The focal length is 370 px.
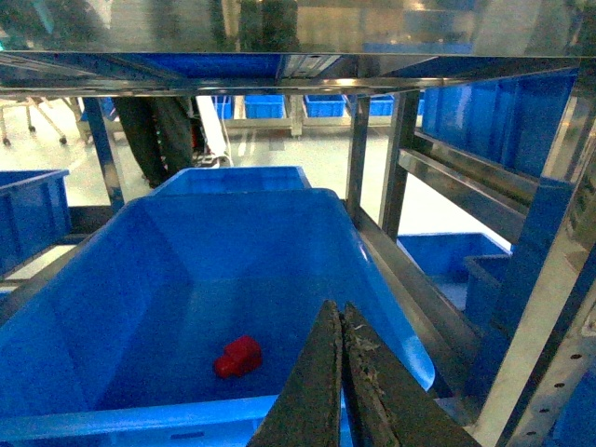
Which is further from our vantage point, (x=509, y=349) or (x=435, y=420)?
(x=509, y=349)

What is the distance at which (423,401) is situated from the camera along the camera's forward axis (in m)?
0.067

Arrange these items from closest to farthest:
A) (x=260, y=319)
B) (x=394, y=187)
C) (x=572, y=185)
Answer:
(x=572, y=185), (x=260, y=319), (x=394, y=187)

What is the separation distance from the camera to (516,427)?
0.481 metres

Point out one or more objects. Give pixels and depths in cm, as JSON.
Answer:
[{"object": "red block", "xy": [239, 356], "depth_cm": 47.1}]

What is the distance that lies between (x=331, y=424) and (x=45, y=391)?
0.374 m

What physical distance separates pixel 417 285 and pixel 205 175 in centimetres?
68.7

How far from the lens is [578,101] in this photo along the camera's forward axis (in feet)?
0.878

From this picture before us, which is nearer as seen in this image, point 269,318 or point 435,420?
point 435,420

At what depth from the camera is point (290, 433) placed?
2.40 inches

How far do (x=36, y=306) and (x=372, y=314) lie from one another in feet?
1.000

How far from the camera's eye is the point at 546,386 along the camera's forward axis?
44.8 centimetres

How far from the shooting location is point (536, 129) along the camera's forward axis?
557mm

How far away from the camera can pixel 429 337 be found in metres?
0.563

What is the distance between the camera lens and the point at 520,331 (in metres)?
0.346

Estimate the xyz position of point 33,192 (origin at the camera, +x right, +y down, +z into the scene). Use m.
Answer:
(-0.650, -0.096, 0.900)

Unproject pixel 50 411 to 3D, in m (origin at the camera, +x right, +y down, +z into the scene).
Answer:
(-0.228, 0.162, 0.337)

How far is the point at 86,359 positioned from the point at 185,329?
0.165 m
